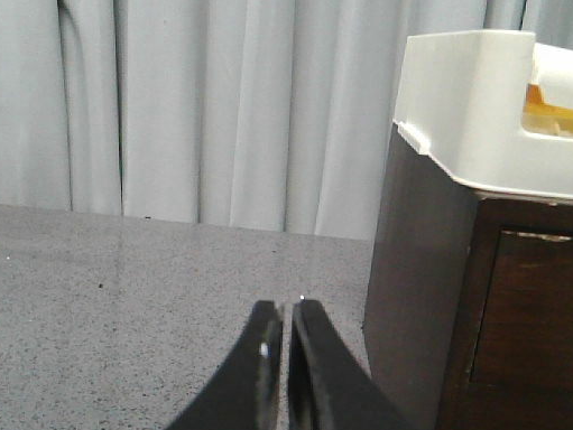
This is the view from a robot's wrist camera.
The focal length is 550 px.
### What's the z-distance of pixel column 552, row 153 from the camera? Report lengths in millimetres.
245

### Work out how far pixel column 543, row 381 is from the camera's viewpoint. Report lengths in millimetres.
273

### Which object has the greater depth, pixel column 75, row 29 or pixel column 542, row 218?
pixel column 75, row 29

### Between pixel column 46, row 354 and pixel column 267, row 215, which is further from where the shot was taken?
pixel column 267, row 215

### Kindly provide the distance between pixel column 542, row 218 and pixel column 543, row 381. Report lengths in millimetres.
83

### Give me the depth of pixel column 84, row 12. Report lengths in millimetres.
729

